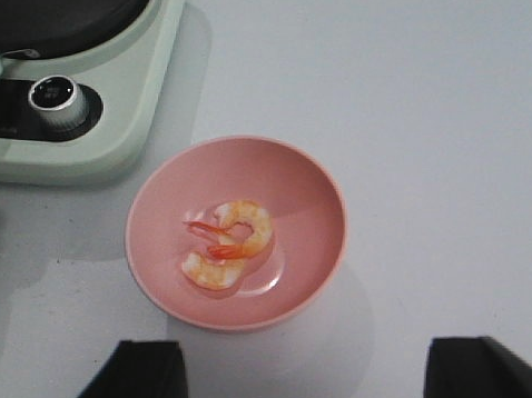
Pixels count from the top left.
* **the pink bowl at [266, 171] range from camera:** 37 cm
* **the pink bowl at [266, 171] width (real):** 13 cm
